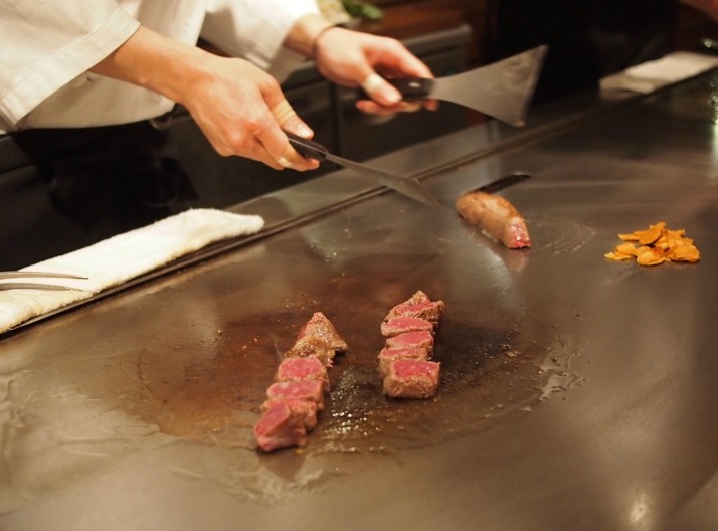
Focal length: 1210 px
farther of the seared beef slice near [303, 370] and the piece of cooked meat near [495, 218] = piece of cooked meat
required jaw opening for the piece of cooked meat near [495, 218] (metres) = 0.05
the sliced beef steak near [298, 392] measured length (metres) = 0.05
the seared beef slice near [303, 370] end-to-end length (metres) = 0.05
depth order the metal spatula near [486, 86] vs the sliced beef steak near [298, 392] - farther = metal spatula
